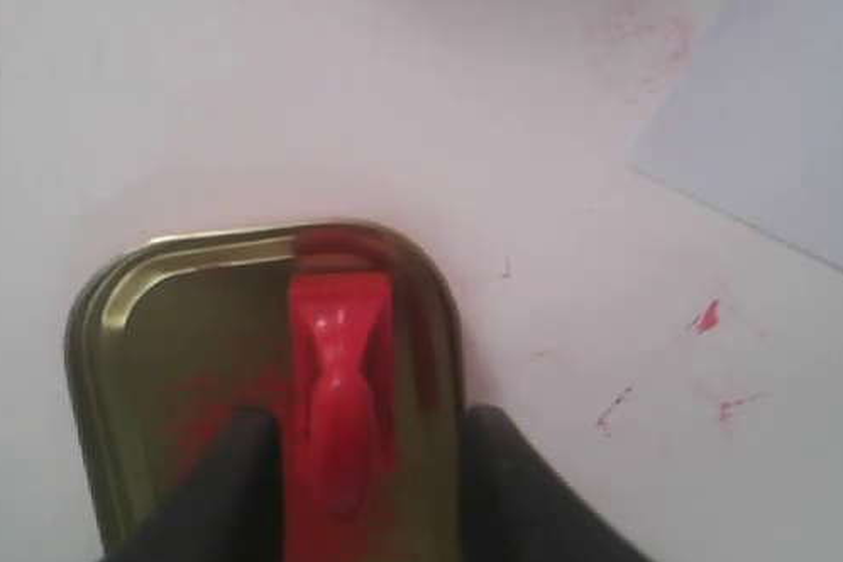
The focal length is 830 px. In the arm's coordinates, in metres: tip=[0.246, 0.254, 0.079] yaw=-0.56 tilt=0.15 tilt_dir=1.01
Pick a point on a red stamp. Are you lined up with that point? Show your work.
Red stamp: at (334, 373)
Spot straight below the gripper: (359, 420)
Offset right in the image ≈ -0.004 m
Offset up in the image ≈ 0.009 m
Image right, in the arm's axes = (cos(yaw), sin(yaw)) = (cos(-0.56), sin(-0.56)) = (0.847, -0.531)
Image up, in the arm's axes = (-sin(yaw), cos(yaw)) = (0.531, 0.847)
Move = offset right × image right + offset up × image up = -0.004 × (0.847, -0.531) + 0.009 × (0.531, 0.847) = (0.001, 0.010) m
New position = tip + move = (0.246, 0.254) + (0.001, 0.010) = (0.247, 0.264) m
Distance to move = √(0.001² + 0.010²) = 0.010 m
Lined up (within 0.02 m)? 0.010 < 0.02, so yes
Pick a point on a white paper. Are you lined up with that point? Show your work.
White paper: at (826, 121)
Spot straight below the gripper: (359, 420)
Offset right in the image ≈ 0.103 m
Offset up in the image ≈ 0.056 m
Image right, in the arm's axes = (cos(yaw), sin(yaw)) = (cos(-0.56), sin(-0.56)) = (0.847, -0.531)
Image up, in the arm's axes = (-sin(yaw), cos(yaw)) = (0.531, 0.847)
Move = offset right × image right + offset up × image up = 0.103 × (0.847, -0.531) + 0.056 × (0.531, 0.847) = (0.117, -0.007) m
New position = tip + move = (0.246, 0.254) + (0.117, -0.007) = (0.363, 0.247) m
Distance to move = √(0.117² + (-0.007)²) = 0.117 m
Lined up (within 0.02 m)? 0.117 ≥ 0.02, so no
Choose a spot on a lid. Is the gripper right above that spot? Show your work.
Lid: at (95, 359)
Spot straight below the gripper: (359, 420)
Offset right in the image ≈ -0.059 m
Offset up in the image ≈ 0.001 m
Image right, in the arm's axes = (cos(yaw), sin(yaw)) = (cos(-0.56), sin(-0.56)) = (0.847, -0.531)
Image up, in the arm's axes = (-sin(yaw), cos(yaw)) = (0.531, 0.847)
Move = offset right × image right + offset up × image up = -0.059 × (0.847, -0.531) + 0.001 × (0.531, 0.847) = (-0.049, 0.032) m
New position = tip + move = (0.246, 0.254) + (-0.049, 0.032) = (0.197, 0.286) m
Distance to move = √((-0.049)² + 0.032²) = 0.059 m
Lined up (within 0.02 m)? 0.059 ≥ 0.02, so no
